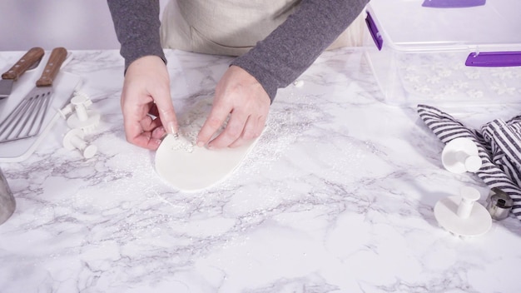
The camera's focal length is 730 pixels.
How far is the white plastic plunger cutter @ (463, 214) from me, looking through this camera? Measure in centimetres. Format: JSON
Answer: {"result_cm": 91.1}
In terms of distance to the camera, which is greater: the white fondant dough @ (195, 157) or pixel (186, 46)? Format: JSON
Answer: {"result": "pixel (186, 46)"}
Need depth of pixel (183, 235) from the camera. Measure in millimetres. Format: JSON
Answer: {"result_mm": 904}
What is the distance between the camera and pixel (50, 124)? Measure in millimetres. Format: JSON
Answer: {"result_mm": 1072}
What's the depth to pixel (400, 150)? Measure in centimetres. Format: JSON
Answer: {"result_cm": 103.1}
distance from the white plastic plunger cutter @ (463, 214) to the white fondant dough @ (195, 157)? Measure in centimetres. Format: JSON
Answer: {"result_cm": 36.2}
